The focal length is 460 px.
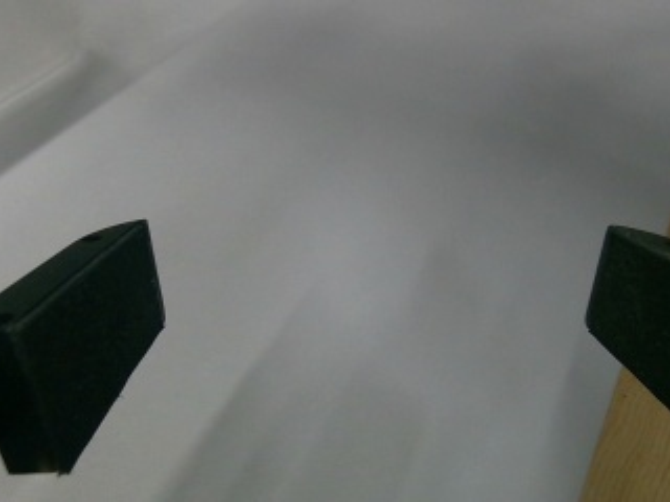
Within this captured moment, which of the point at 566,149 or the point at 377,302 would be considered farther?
the point at 566,149

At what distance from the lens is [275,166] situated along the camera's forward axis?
18.1cm

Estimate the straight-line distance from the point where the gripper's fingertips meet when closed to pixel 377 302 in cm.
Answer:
4.1

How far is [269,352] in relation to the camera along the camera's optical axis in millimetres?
139

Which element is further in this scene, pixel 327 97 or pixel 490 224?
pixel 327 97

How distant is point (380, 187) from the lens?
176 mm

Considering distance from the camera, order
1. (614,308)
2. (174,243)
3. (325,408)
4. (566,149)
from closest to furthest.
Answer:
1. (614,308)
2. (325,408)
3. (174,243)
4. (566,149)

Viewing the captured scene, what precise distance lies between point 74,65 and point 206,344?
15.9 centimetres

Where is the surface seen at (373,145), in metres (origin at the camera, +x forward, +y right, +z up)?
(0.188, 0.016, 0.044)

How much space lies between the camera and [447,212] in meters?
0.17

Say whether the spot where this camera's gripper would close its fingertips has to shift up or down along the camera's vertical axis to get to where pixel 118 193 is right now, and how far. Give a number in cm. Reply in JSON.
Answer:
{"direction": "up", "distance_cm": 2.4}

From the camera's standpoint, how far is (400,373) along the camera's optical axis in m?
0.14

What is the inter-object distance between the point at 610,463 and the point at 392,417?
0.06m

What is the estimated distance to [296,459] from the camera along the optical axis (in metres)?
0.12

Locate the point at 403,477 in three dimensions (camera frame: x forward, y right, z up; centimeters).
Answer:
(12.0, 1.8, -6.1)

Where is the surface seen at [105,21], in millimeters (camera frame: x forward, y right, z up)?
(233, -117, 117)

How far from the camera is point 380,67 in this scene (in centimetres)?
21.7

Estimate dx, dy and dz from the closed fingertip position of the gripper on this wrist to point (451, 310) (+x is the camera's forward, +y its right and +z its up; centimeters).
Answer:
(3.6, 2.6, -1.7)

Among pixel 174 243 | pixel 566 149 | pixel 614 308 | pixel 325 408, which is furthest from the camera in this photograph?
pixel 566 149

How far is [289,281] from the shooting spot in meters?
0.15

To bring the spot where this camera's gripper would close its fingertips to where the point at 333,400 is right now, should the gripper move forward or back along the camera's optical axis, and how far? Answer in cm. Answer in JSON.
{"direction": "forward", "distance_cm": 2.0}

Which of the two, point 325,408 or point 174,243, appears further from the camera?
point 174,243

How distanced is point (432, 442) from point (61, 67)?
0.23 meters

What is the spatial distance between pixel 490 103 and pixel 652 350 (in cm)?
15.3

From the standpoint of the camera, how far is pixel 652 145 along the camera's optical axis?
191mm

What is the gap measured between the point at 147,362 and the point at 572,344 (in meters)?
0.13

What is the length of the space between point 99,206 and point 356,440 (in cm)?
12.4
